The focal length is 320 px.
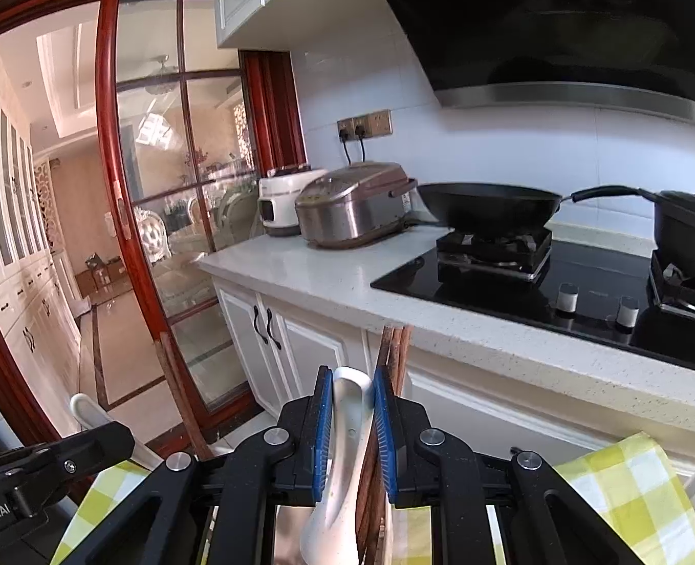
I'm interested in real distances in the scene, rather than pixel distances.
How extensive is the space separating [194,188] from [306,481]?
1.340 m

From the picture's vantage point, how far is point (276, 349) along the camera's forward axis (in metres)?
0.904

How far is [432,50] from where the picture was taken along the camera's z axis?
0.627 metres

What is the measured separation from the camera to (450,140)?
87.4 centimetres

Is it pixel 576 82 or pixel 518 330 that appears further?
pixel 576 82

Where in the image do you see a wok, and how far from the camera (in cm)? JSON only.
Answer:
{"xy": [487, 205], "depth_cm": 48.0}

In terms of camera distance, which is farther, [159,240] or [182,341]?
[182,341]

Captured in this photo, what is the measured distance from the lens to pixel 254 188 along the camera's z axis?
1.389 meters

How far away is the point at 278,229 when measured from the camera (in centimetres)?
111.7

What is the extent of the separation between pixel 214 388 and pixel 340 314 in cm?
112.9

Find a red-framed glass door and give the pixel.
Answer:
(170, 217)

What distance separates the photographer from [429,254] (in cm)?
69.5

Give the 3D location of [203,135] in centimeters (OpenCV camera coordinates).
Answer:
(-60.9, -63.0, 114.2)

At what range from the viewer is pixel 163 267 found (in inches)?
43.97

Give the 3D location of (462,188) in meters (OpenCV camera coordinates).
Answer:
(0.273, -0.226, 0.697)

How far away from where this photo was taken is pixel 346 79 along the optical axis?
1.047 m

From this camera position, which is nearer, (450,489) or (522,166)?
(450,489)

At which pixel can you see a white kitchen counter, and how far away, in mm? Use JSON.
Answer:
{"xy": [328, 279], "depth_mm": 670}

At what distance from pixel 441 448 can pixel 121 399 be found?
226.3 cm

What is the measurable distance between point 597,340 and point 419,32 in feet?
2.541
